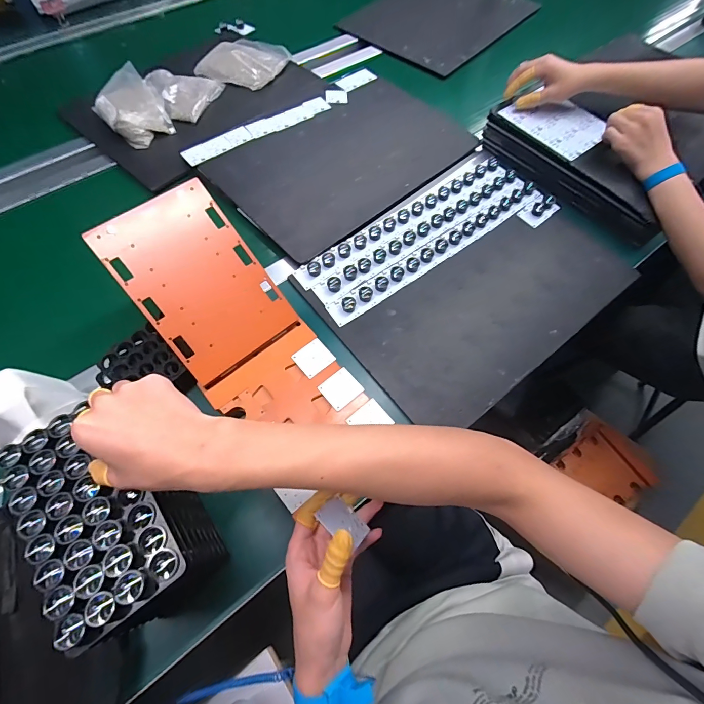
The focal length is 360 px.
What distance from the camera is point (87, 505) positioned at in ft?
1.032

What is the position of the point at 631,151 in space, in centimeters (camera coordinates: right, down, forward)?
(46.8, -33.5, 60.1)

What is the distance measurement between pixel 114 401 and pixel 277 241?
0.411 metres

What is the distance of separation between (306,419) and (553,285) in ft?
1.509

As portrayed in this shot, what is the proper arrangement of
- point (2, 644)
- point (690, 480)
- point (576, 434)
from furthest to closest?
point (690, 480)
point (576, 434)
point (2, 644)

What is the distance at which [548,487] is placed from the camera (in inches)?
10.75

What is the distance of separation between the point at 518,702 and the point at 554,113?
2.878 ft

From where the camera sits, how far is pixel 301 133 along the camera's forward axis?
2.411 feet

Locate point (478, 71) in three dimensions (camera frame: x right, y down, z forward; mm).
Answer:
(447, -993, 1268)

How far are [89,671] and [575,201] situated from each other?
0.951 meters

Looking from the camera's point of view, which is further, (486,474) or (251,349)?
(251,349)

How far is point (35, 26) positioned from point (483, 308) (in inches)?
52.21

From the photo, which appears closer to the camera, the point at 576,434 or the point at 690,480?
the point at 576,434

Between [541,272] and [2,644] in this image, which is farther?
[541,272]

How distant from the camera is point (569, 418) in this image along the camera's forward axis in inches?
39.49

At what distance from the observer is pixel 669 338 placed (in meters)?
0.752

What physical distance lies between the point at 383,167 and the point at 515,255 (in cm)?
30.4

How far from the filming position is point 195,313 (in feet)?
1.550

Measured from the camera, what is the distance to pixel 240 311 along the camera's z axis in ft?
1.607

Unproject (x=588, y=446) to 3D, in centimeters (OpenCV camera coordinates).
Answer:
(63.6, 25.5, 96.5)

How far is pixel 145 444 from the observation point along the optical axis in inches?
10.41

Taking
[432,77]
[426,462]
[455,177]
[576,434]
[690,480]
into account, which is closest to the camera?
[426,462]

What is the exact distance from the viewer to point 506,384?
518 mm
